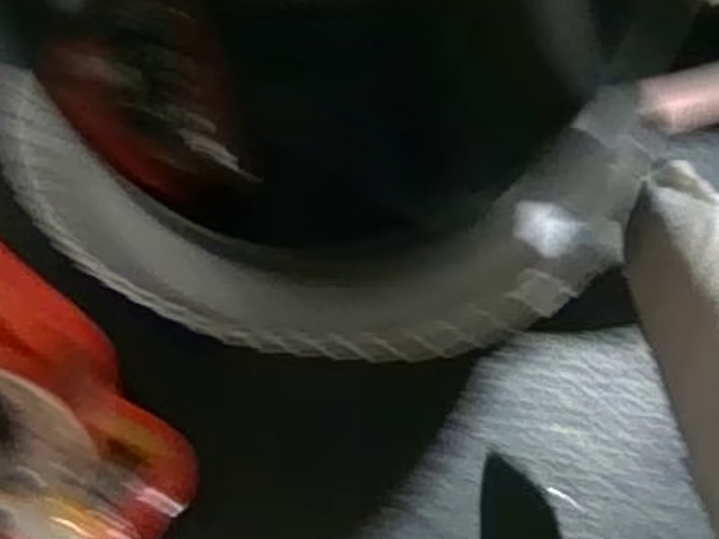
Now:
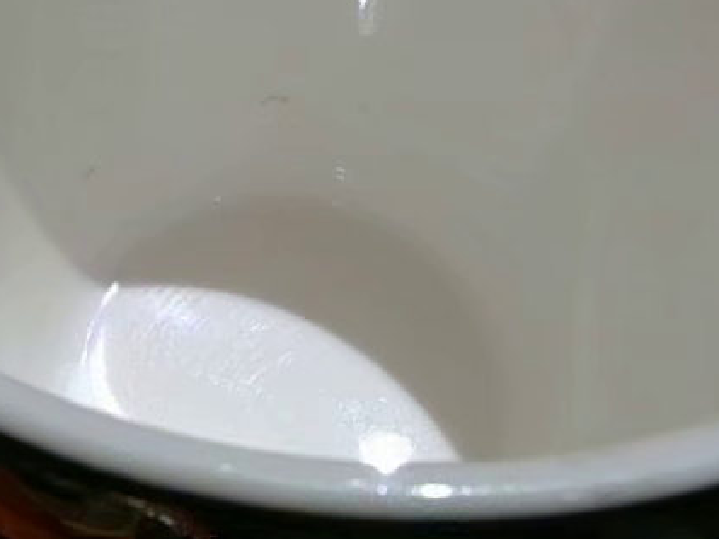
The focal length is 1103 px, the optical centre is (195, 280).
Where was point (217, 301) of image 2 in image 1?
hidden
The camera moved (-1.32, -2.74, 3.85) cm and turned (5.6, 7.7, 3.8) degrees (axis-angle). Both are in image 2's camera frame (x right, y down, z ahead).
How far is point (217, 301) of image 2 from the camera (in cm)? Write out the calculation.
In image 1: hidden, so can't triangulate
Depth by eye ≈ 13.7 cm
